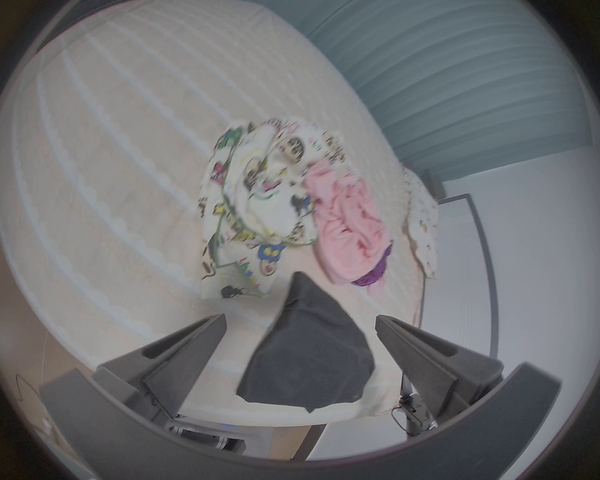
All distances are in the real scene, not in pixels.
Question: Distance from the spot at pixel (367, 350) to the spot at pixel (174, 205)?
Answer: 48.2 centimetres

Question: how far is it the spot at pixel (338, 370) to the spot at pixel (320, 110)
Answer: 66.2 centimetres

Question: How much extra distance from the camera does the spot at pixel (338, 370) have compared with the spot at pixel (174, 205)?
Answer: 9.0 centimetres

